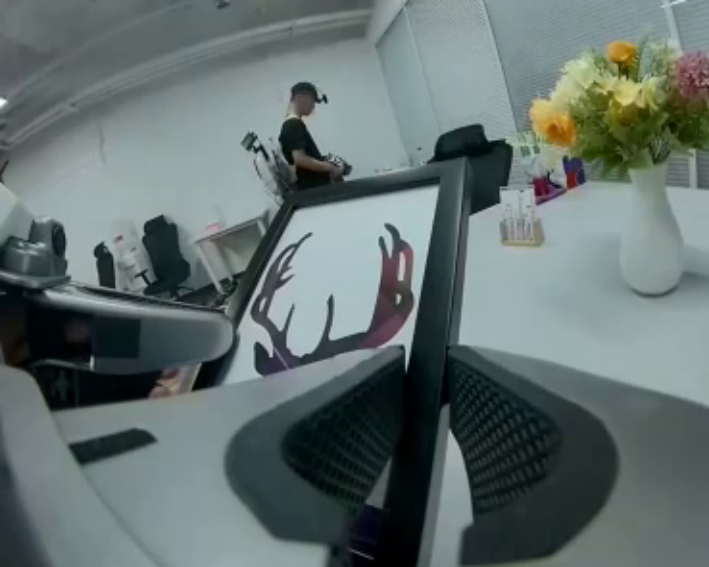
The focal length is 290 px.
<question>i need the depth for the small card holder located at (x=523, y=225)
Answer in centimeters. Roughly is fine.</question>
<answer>59 cm</answer>
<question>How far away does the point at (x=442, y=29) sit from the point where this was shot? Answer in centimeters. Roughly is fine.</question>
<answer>170 cm</answer>
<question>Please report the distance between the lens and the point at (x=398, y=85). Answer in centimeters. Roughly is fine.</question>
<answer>296 cm</answer>
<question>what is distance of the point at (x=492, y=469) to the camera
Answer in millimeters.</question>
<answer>85 mm</answer>
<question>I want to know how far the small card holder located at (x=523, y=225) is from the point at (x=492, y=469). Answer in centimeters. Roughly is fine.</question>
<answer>64 cm</answer>
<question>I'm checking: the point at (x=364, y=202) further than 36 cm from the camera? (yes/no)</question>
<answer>No</answer>
